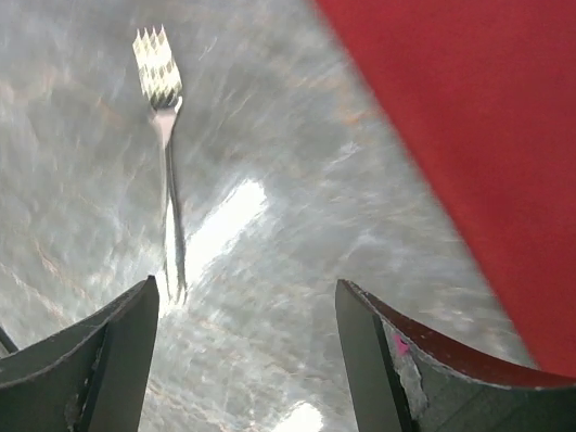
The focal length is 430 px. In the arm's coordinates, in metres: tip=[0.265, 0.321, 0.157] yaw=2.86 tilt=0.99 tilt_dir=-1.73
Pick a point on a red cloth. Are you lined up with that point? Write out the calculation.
Red cloth: at (478, 62)
Where the gripper would land, going straight down: (289, 285)
Error right in the picture ~ 0.126 m
Error up in the picture ~ 0.141 m
Picture right, in the arm's axes = (cos(yaw), sin(yaw)) = (cos(2.86), sin(2.86)) = (-0.961, 0.278)
Picture up, in the arm's axes = (-sin(yaw), cos(yaw)) = (-0.278, -0.961)
Move = error right * picture right + error up * picture up = 0.126 * (-0.961, 0.278) + 0.141 * (-0.278, -0.961) = (-0.160, -0.100) m
Target = tip + move = (0.265, 0.321) + (-0.160, -0.100) = (0.105, 0.221) m
Distance to move = sqrt((-0.160)**2 + (-0.100)**2) = 0.189 m
Lined up (within 0.02 m)? 0.189 >= 0.02, so no
